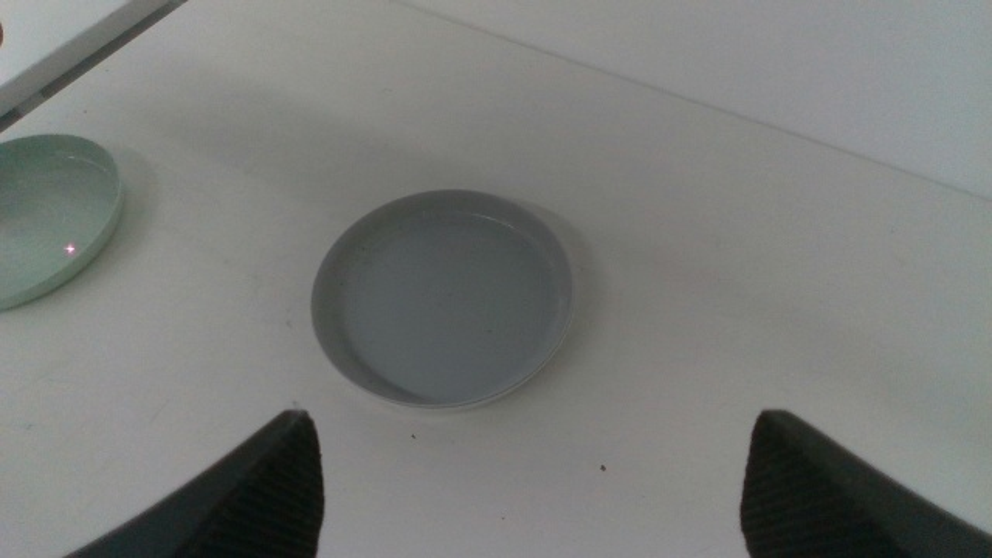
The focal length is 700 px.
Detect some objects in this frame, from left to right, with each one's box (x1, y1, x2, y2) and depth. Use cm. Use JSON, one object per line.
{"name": "gray plate", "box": [0, 135, 122, 310], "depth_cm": 59.9}
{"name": "gray plate", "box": [312, 191, 574, 408], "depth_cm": 50.9}

